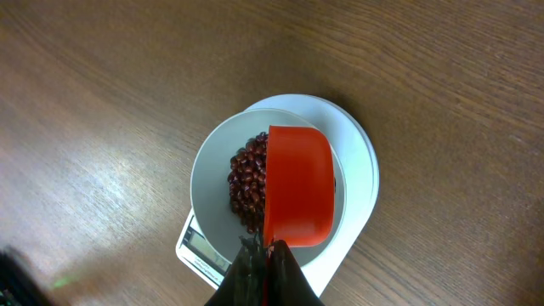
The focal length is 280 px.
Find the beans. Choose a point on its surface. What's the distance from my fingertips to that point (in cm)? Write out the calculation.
Where the fingertips would meet: at (269, 253), depth ≈ 9.5 cm
Beans: at (247, 184), depth ≈ 24.1 cm
Ahead = object depth − fingertip depth = 24.1 − 9.5 = 14.6 cm
Right of the fingertips ≈ -1.9 cm
Down from the fingertips ≈ -0.7 cm
Total distance = √(ahead² + right² + down²) = √(14.6² + (-1.9)² + (-0.7)²) = 14.7 cm
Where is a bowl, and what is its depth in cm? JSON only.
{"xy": [208, 184], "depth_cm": 23.0}
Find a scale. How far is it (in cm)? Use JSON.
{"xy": [357, 184], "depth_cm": 22.1}
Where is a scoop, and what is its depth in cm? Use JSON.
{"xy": [297, 184], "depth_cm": 11.6}
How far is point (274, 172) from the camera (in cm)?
11.7
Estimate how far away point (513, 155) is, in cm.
21.9
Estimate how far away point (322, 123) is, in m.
0.23
